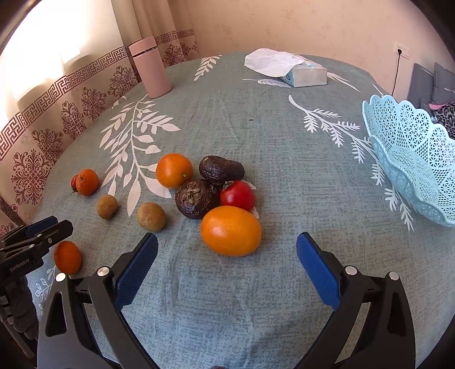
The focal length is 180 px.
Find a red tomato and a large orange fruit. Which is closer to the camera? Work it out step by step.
Red tomato: at (237, 195), depth ~ 13.7 cm
Large orange fruit: at (231, 230), depth ~ 11.1 cm
Depths: 11.1 < 13.7
Answer: large orange fruit
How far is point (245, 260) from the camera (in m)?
0.12
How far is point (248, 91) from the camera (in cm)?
29.0
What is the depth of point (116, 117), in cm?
32.6
